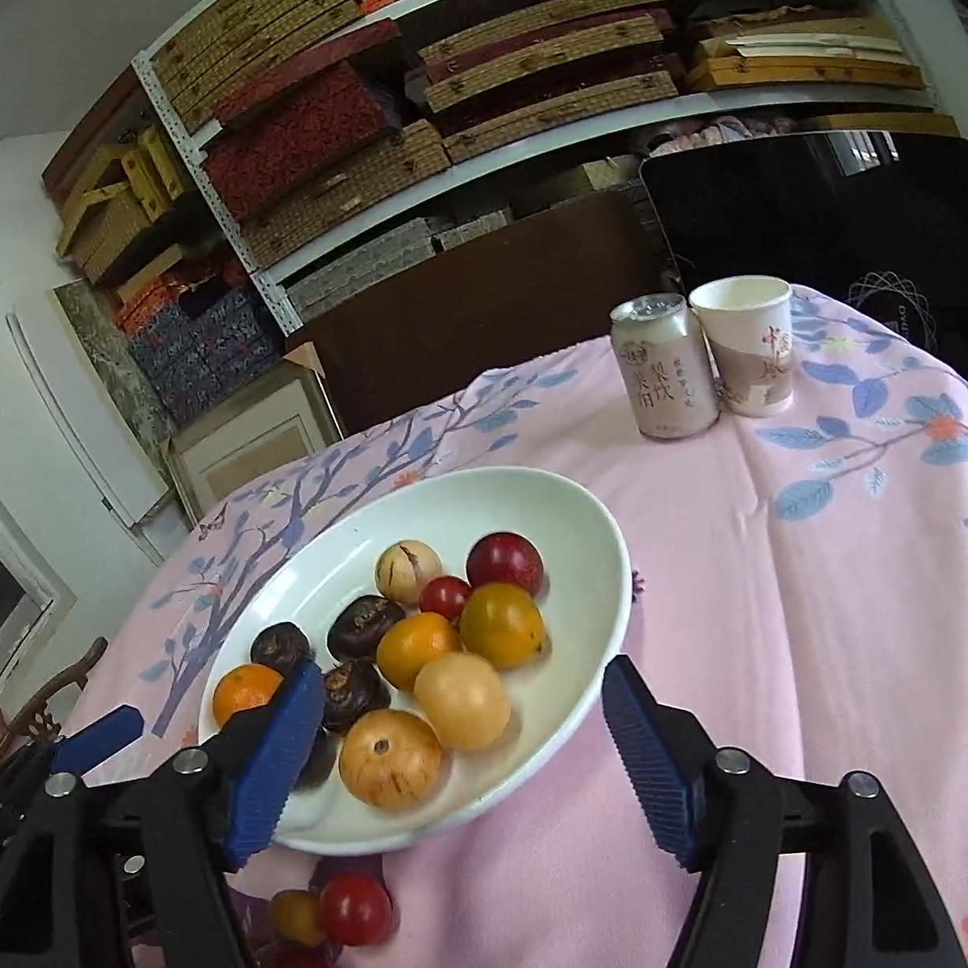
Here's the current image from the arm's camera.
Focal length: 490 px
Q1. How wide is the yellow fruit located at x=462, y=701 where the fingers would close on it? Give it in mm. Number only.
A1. 33

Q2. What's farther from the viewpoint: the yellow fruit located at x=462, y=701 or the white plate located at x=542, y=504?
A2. white plate

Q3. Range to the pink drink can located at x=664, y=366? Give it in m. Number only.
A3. 0.279

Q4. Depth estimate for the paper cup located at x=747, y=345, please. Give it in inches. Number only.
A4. 9.9

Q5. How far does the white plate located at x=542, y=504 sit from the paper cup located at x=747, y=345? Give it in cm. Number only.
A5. 16.8

